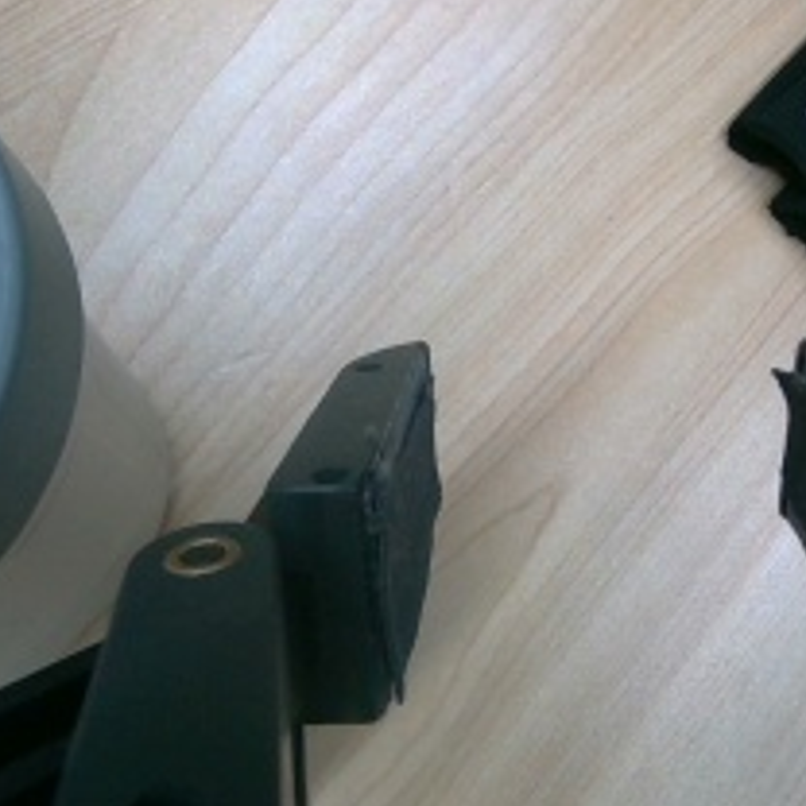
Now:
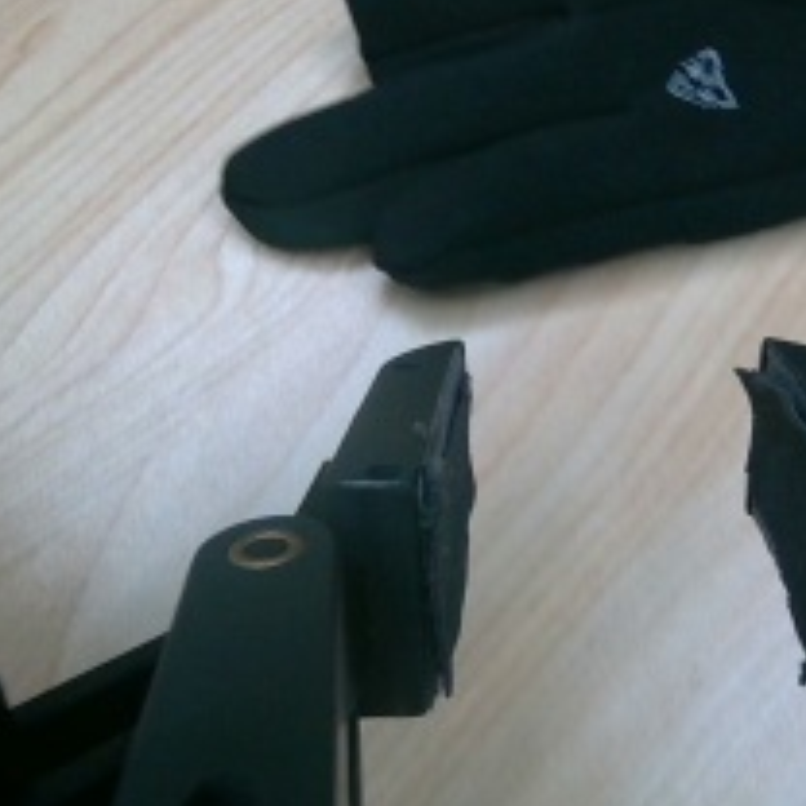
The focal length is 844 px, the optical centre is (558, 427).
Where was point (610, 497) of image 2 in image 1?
[537, 84]
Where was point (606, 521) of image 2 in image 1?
[534, 103]
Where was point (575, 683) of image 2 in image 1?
[509, 227]
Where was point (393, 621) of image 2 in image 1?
on the gripper
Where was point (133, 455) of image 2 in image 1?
[102, 28]
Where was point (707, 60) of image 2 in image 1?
out of view
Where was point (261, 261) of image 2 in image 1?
out of view
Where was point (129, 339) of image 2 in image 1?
out of view
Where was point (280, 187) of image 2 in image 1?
out of view
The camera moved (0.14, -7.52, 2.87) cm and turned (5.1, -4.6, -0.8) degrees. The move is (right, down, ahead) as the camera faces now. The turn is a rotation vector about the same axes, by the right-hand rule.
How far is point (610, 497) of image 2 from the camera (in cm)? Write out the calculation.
Same point in image 1: (537, 84)
Lens distortion: small
Without the rotation = (537, 84) rotated by (-5.1, 4.6, 0.8) degrees = (609, 169)
Shift in y = 169 - 497 = -328 px
Pixels from centre = 169 - 427 = -258 px
Depth = (focal length × move down - pixels from centre × move ahead) / shift = (844 × (-7.52) - (-258) × 2.87) / (-328) = (-6346.88 - (-740.46)) / (-328) = -5606.42 / (-328) = 17.1 cm
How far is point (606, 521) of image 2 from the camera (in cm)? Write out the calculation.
Same point in image 1: (534, 103)
Lens distortion: small
Without the rotation = (534, 103) rotated by (-5.1, 4.6, 0.8) degrees = (605, 186)
Shift in y = 186 - 521 = -335 px
Pixels from centre = 186 - 427 = -241 px
Depth = (focal length × move down - pixels from centre × move ahead) / shift = (844 × (-7.52) - (-241) × 2.87) / (-335) = (-6346.88 - (-691.67)) / (-335) = -5655.21 / (-335) = 16.9 cm
